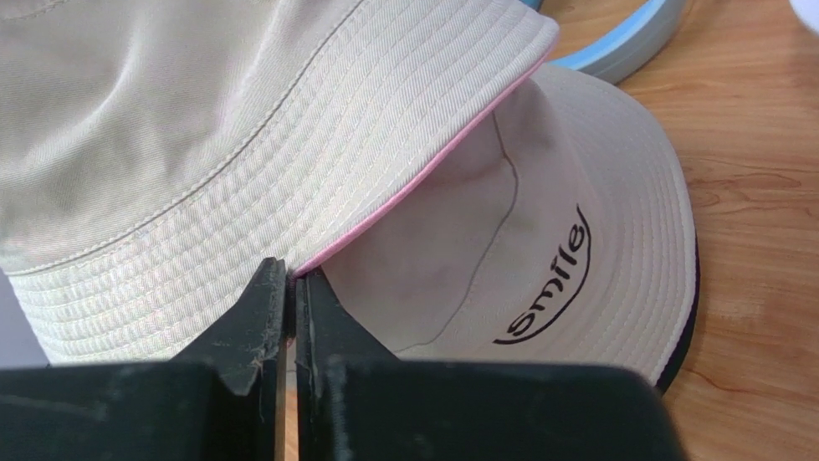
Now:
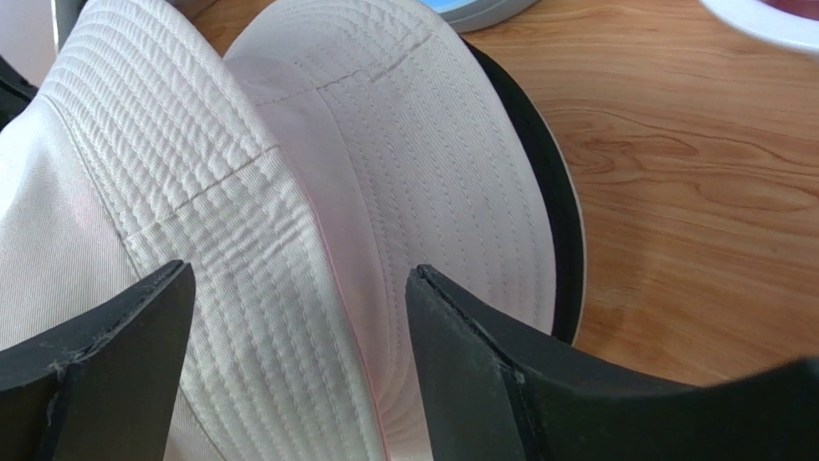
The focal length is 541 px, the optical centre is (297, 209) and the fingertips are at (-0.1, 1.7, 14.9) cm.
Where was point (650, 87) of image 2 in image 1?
[744, 138]
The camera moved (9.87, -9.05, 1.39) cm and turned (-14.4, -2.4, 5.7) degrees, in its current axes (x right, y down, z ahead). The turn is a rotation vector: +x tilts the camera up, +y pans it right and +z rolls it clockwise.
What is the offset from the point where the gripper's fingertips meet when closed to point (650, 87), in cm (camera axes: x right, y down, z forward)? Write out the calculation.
Same point in image 1: (744, 138)
Lens distortion: small
With the camera's turn undone = (744, 138) rotated by (14.4, 2.4, -5.7) degrees = (805, -66)
Parallax in x = 805 - 650 = 155 px
Pixels from centre = 805 - 297 = 508 px
Depth = (focal length * move right - pixels from centre * move ahead) / parallax = (541 * 9.87 - 508 * 1.39) / 155 = (5339.67 - 706.12) / 155 = 4633.55 / 155 = 29.9 cm
Right of the camera ≈ 19.7 cm
Down from the camera ≈ -6.8 cm
From the fingertips = (right, down, depth) - fingertips = (19.7, -6.8, 29.9) - (-0.1, 1.7, 14.9) = (19.8, -8.5, 15.0) cm
Between the fingers? no
